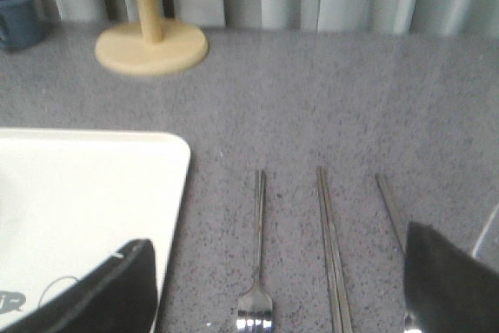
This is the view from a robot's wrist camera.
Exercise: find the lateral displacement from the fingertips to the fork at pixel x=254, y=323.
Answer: 19 millimetres left
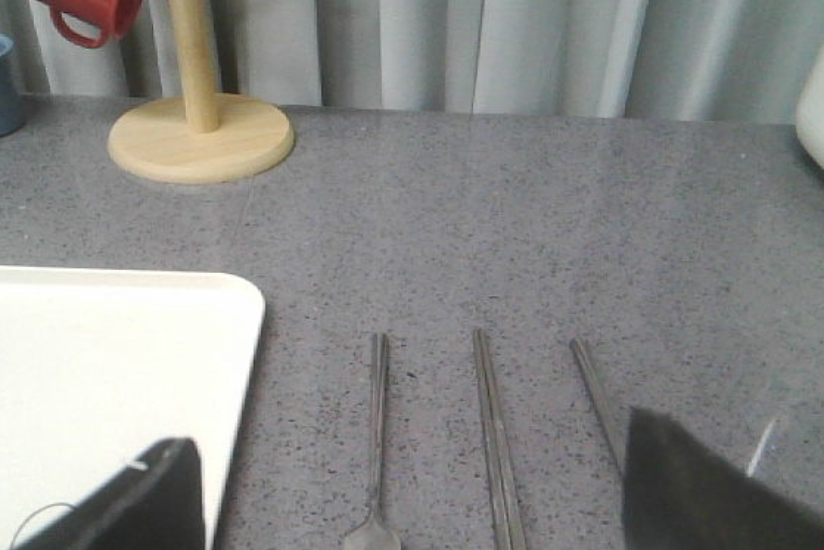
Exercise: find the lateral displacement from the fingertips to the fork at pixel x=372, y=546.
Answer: 18 millimetres left
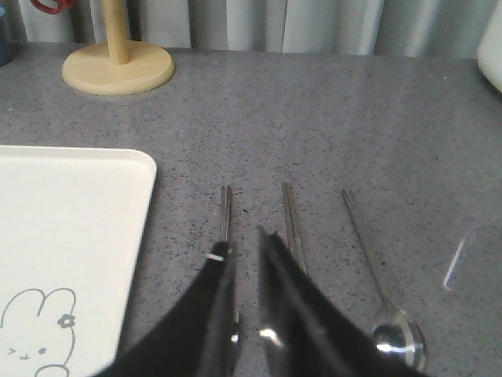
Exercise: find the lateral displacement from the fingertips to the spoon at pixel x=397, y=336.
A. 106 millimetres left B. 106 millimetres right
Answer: B. 106 millimetres right
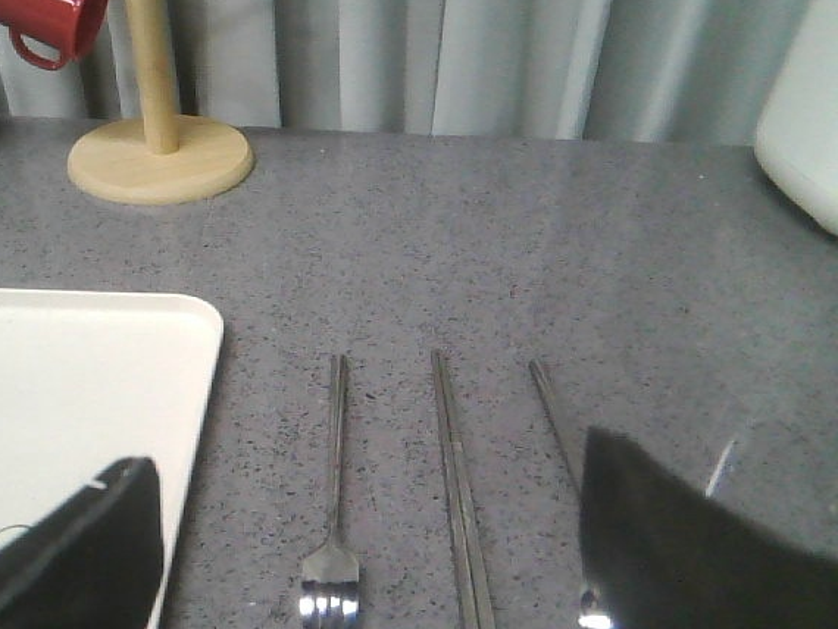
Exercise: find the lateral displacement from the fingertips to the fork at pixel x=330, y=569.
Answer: 18 millimetres left
